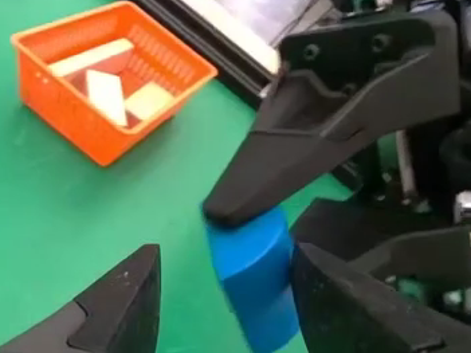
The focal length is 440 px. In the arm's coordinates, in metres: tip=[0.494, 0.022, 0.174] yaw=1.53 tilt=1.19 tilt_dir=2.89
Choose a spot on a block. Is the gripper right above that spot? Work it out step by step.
Block: pixel (255, 277)
Going straight down, the gripper lands at: (224, 268)
Gap right in the picture ≈ 0.006 m
Gap up in the picture ≈ -0.004 m
Picture right, in the arm's axes = (cos(yaw), sin(yaw)) = (cos(1.53), sin(1.53)) = (0.041, 0.999)
Picture up, in the arm's axes = (-sin(yaw), cos(yaw)) = (-0.999, 0.041)
Move = gap right × picture right + gap up × picture up = 0.006 × (0.041, 0.999) + (-0.004) × (-0.999, 0.041) = (0.004, 0.006) m
New position = tip + move = (0.494, 0.022) + (0.004, 0.006) = (0.498, 0.028) m
Length of the move = √(0.004² + 0.006²) = 0.007 m
Lined up (within 0.02 m)? 0.007 < 0.02, so yes
